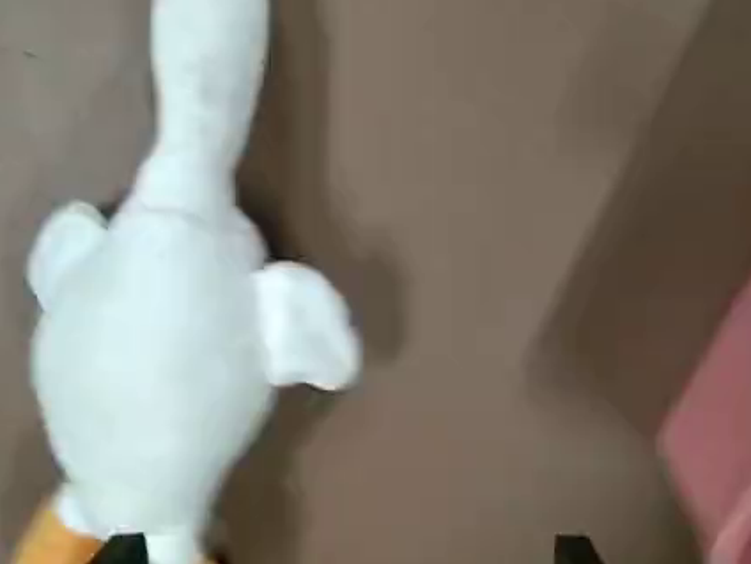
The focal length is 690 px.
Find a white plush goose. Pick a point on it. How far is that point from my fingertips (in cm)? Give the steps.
Where the fingertips would meet: at (356, 541), depth ~ 15.6 cm
White plush goose: at (160, 350), depth ~ 27.1 cm
Forward = object depth - fingertip depth = 27.1 - 15.6 = 11.5 cm
Right of the fingertips ~ -8.4 cm
Down from the fingertips ~ -3.5 cm
Distance = sqrt(forward**2 + right**2 + down**2) = sqrt(11.5**2 + (-8.4)**2 + (-3.5)**2) = 14.7 cm
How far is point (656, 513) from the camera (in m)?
0.373
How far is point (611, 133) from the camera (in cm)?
32.6
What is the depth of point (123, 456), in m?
0.281
